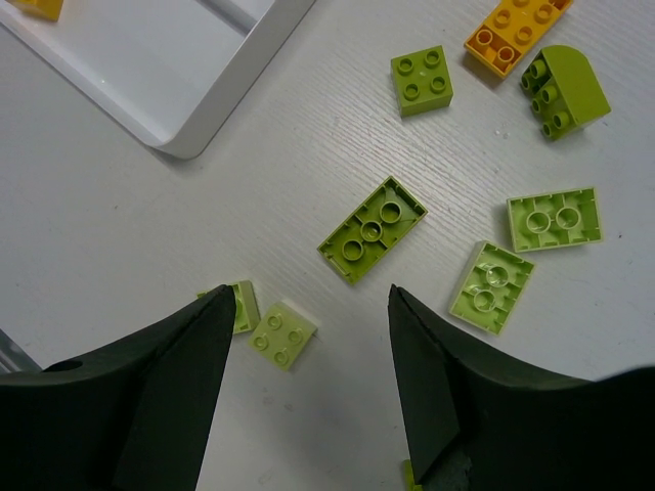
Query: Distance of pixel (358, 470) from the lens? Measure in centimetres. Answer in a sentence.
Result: It's 26.3 cm away.
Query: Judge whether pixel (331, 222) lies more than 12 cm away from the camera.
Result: yep
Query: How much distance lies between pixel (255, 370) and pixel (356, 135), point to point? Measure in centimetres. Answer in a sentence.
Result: The distance is about 17.3 cm.
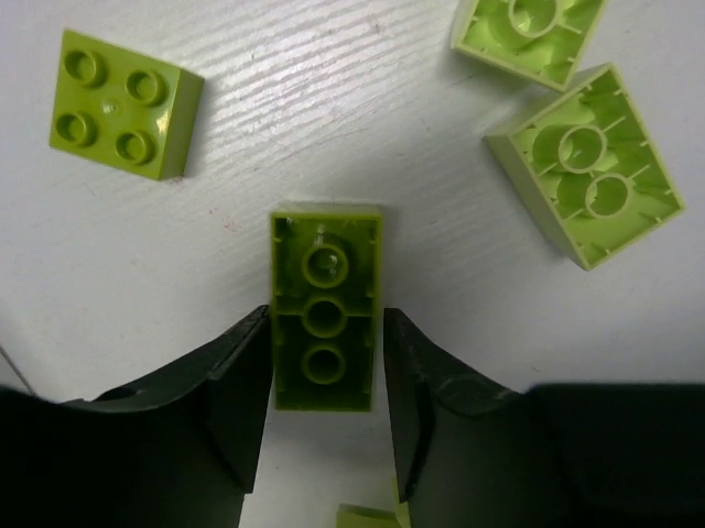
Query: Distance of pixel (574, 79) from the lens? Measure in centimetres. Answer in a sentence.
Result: It's 11.9 cm away.
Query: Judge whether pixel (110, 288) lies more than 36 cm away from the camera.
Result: nope
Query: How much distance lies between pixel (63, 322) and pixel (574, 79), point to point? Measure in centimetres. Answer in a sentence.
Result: The distance is about 18.2 cm.
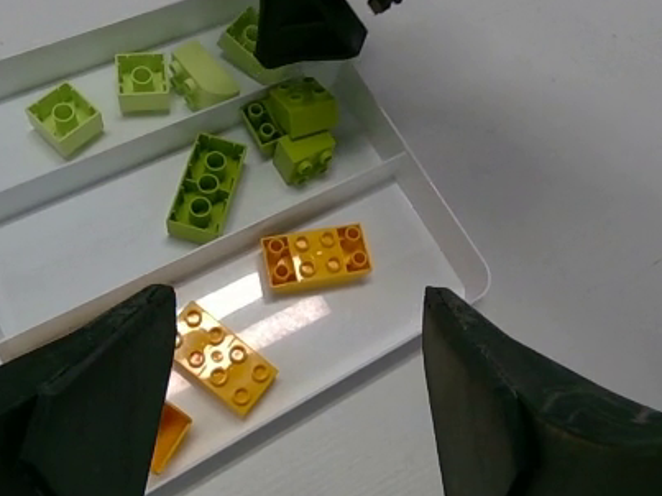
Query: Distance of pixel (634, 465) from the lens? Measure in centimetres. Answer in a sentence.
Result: It's 4.9 cm away.
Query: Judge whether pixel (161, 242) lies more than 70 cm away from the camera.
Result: nope
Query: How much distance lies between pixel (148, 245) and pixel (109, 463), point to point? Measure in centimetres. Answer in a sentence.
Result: The distance is about 29.5 cm.
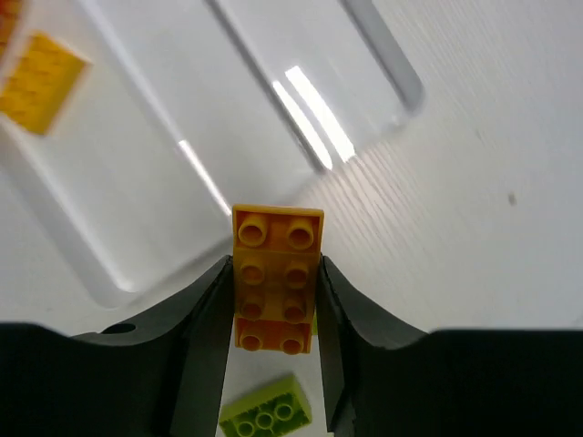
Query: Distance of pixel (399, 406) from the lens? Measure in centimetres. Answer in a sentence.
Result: It's 4.7 cm away.
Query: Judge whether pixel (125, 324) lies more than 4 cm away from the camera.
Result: yep
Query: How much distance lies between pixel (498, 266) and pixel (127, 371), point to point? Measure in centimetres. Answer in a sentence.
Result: The distance is about 28.5 cm.
